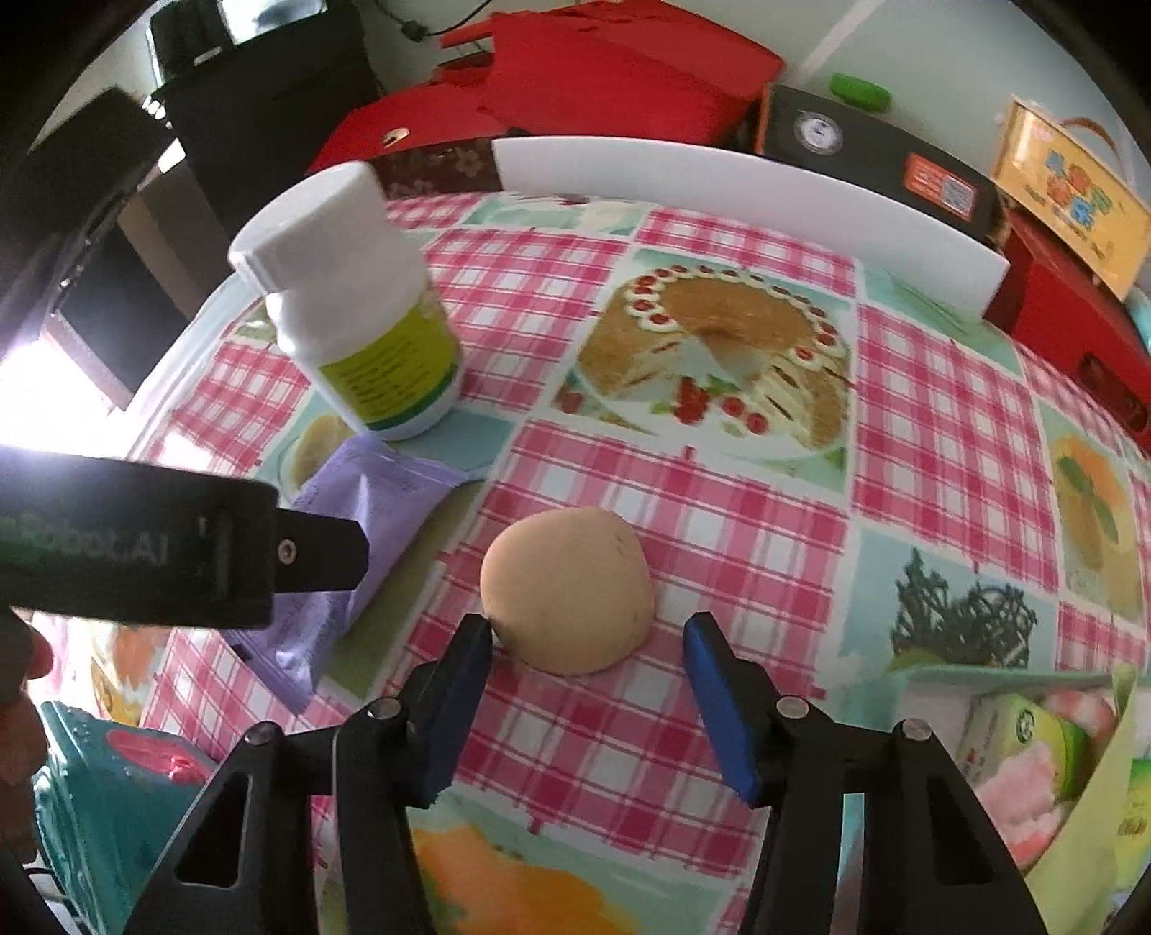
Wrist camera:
**i need the depth for the packet at (381, 488)
(A) 20.0 cm
(B) 28.3 cm
(C) 40.1 cm
(D) 14.1 cm**
D

**So how far is the packet at (381, 488) from the white bottle at (357, 316)?
(A) 1.8 cm
(B) 3.2 cm
(C) 10.6 cm
(D) 5.9 cm**
D

**How wide is the tan bun-shaped soft ball at (565, 582), so I know how far to open the claw?
(A) 6.8 cm
(B) 4.7 cm**
B

**What depth does the camera see the tan bun-shaped soft ball at (565, 582) at?
(A) 6.5 cm
(B) 3.6 cm
(C) 11.8 cm**
C

